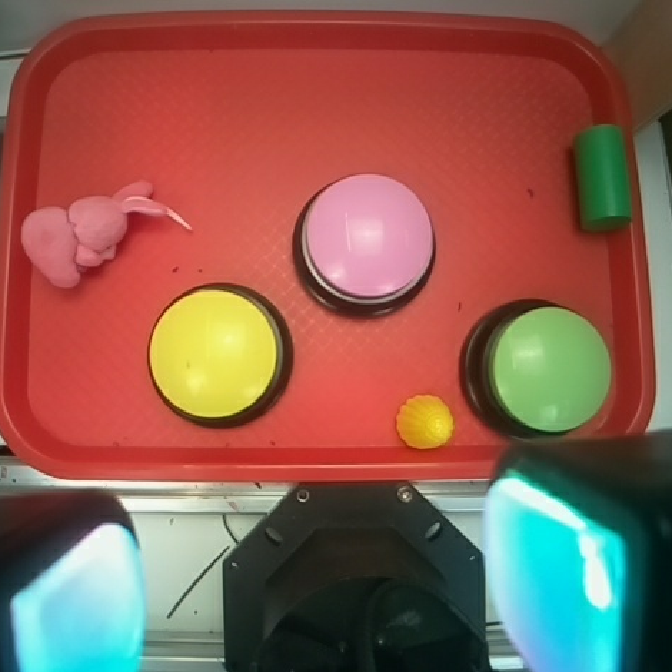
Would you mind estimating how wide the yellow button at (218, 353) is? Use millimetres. 79 millimetres.
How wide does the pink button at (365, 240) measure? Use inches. 3.1 inches.
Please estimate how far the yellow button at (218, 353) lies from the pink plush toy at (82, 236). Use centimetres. 10.5 centimetres.
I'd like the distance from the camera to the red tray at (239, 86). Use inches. 12.0 inches.
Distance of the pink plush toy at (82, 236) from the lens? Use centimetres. 26.6 centimetres.
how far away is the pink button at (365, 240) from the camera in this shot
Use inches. 10.7 inches.
